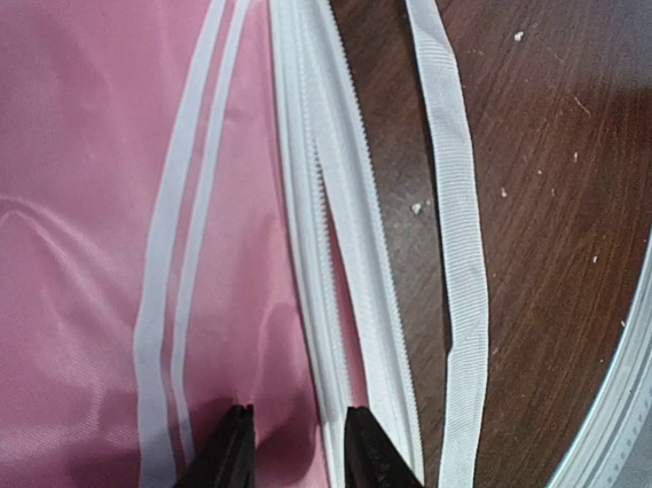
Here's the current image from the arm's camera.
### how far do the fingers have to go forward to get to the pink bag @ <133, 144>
Roughly 1.0 in ahead of the tips.

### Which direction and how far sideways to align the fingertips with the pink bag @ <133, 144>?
Around 1.6 in left.

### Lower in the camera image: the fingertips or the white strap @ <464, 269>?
In the camera image, the fingertips appear lower than the white strap @ <464, 269>.

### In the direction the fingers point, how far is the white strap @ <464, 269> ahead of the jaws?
Roughly 1.8 in ahead of the tips.

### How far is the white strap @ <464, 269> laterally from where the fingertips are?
2.3 in right, more or less.

